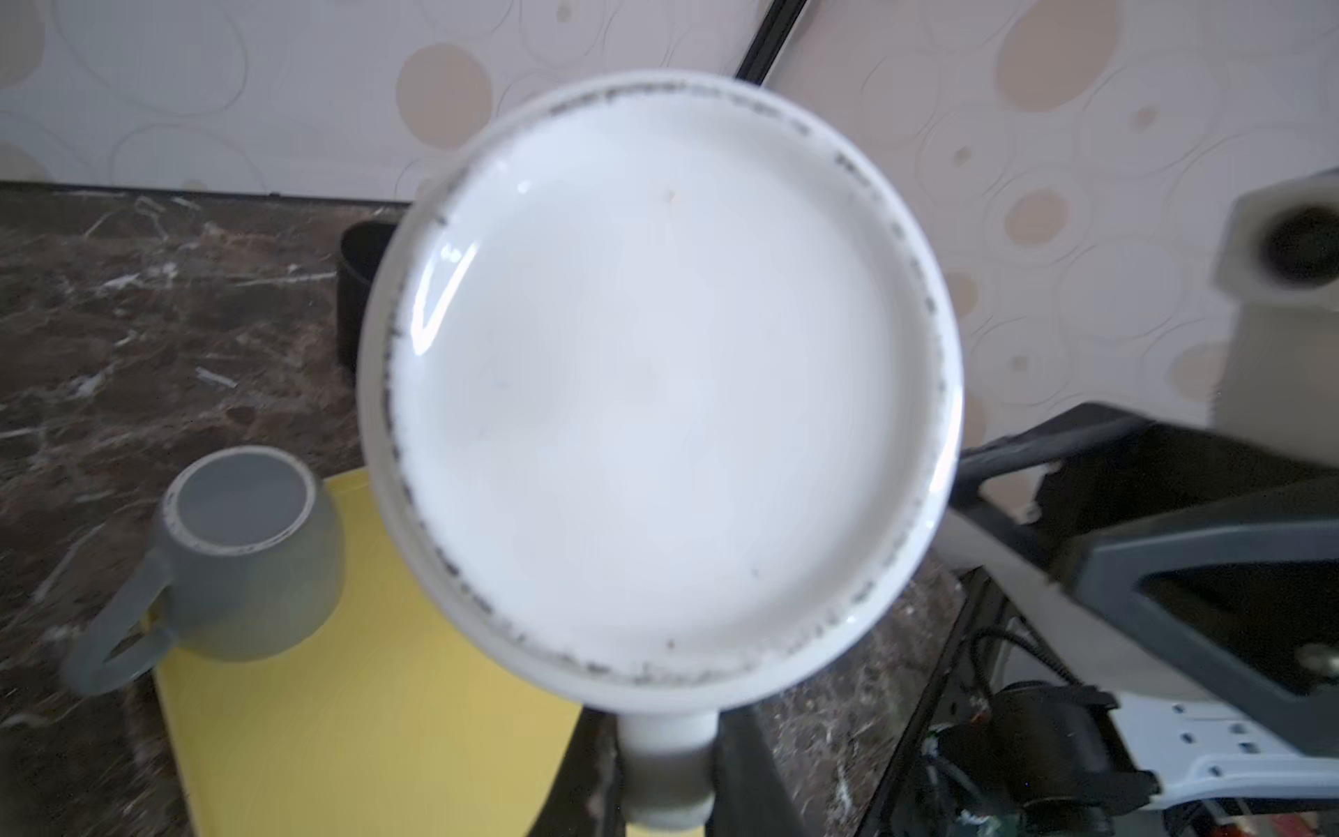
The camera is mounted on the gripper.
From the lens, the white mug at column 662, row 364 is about 6 centimeters away.
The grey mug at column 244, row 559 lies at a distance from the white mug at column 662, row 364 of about 24 centimeters.
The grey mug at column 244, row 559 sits 20 centimeters from the camera.
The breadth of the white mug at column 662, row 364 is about 7 centimeters.
